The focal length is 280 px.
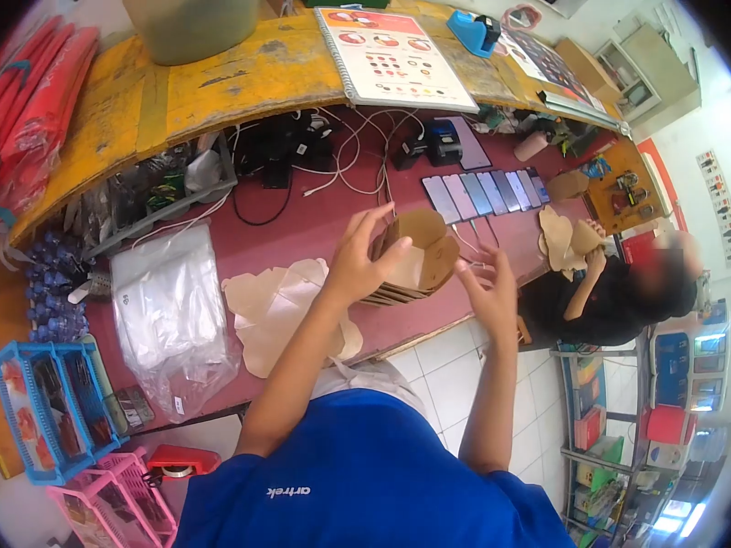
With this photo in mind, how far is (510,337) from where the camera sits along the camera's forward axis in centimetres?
34.7

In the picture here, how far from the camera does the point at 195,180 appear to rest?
0.590 m

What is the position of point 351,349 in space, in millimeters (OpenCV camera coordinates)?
(-34, 180, 653)

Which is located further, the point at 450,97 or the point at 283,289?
the point at 283,289

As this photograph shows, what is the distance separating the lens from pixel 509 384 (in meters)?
0.351

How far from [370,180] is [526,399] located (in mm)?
1893

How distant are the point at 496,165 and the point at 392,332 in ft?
2.438

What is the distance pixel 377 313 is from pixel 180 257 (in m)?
0.522

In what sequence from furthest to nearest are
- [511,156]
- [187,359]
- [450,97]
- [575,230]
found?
[511,156] > [575,230] > [187,359] > [450,97]

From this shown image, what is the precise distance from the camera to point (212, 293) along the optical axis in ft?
1.988

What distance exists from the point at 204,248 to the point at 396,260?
0.509m

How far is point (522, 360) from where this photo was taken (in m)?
1.694

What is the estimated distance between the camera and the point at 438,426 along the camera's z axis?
1.422m

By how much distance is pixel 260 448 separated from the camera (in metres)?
0.307

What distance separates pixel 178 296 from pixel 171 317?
57mm

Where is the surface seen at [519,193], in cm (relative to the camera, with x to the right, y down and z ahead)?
(58.9, -31.5, 92.9)

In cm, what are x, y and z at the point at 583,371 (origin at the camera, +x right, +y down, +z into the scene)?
(163.7, 69.4, 153.2)

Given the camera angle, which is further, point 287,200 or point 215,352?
point 287,200

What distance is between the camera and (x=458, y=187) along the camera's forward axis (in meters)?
0.849

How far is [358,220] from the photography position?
396 millimetres

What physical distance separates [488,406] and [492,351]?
0.291 feet

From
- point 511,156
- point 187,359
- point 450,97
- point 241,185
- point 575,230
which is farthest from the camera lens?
point 511,156
